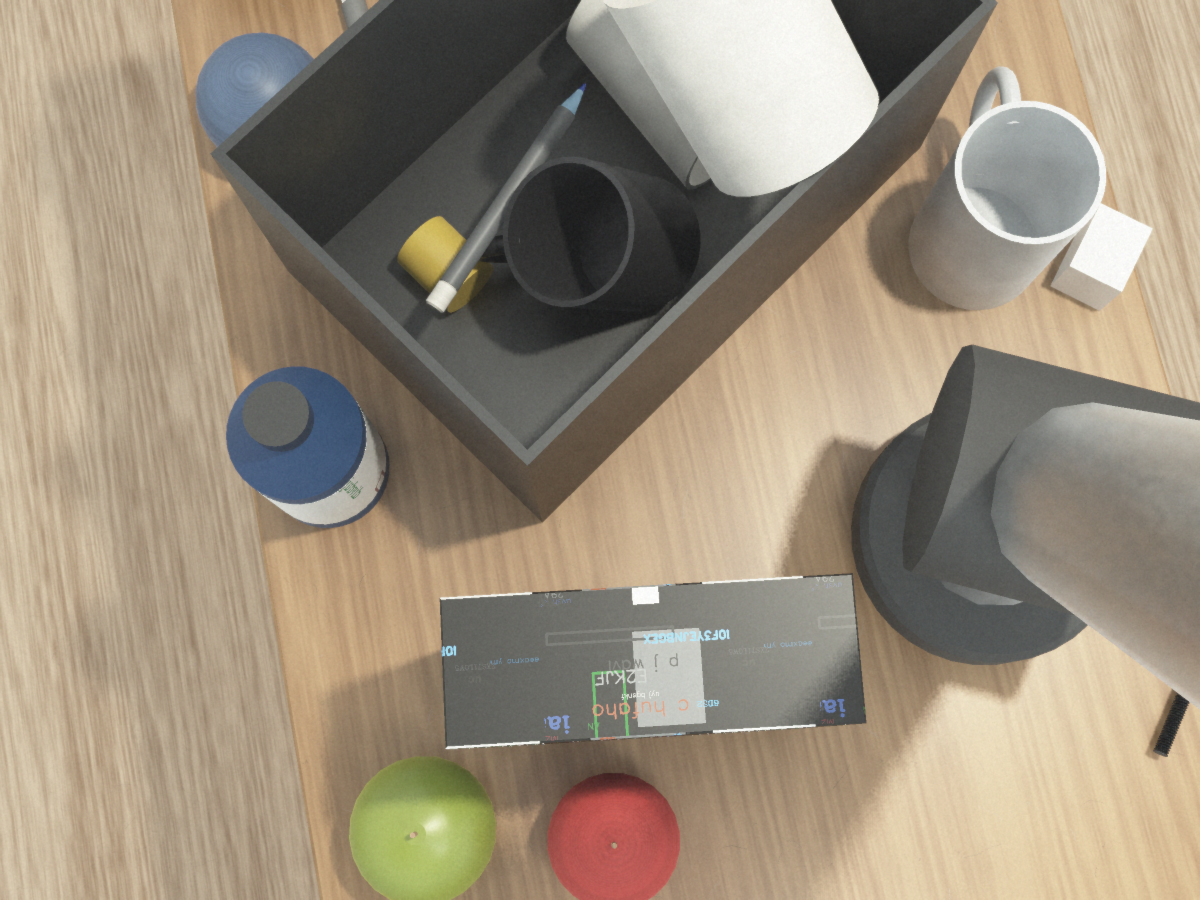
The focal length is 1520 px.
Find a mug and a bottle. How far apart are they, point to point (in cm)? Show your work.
Mug: pixel (590, 234), depth: about 82.4 cm
Bottle: pixel (308, 447), depth: about 70.2 cm
Gap in the image plane: about 17.4 cm
Depth gap = 82.4 - 70.2 = 12.2 cm
Straight-line distance = sqrt(gap in the image plane^2 + depth gap^2) = sqrt(17.4^2 + 12.2^2) = 21.3 cm
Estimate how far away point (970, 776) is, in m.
0.789
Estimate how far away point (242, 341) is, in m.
0.834
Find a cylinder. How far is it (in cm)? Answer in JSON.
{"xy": [436, 258], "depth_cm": 80.4}
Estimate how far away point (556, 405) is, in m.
0.823
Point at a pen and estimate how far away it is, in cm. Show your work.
Position in the image: (501, 204)
Edge pixels: (433, 308), (585, 84)
Apparent size = sqrt((585 - 433)^2 + (308 - 84)^2) = 271 px
Physical size: about 14.2 cm
Depth = focal length * physical size / apparent size = 1520 * 14.2 / 271 = 79.6 cm
